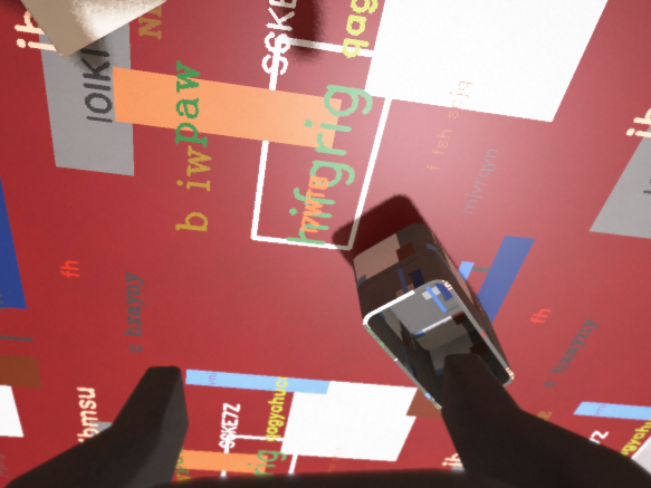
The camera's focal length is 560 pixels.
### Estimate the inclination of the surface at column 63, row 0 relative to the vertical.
Roughly 90°

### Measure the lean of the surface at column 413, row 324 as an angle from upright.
Roughly 89°

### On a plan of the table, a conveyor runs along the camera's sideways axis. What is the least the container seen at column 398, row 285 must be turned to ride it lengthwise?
Roughly 56°

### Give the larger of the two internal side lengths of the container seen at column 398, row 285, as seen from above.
Roughly 7.3 centimeters

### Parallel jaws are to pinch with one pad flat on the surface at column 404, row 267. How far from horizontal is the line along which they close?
Roughly 0°

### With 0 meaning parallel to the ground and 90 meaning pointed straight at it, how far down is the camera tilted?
Roughly 55°

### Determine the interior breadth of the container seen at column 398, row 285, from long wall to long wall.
Roughly 3.5 centimeters

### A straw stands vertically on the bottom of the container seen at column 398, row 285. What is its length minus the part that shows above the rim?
Roughly 3.8 centimeters

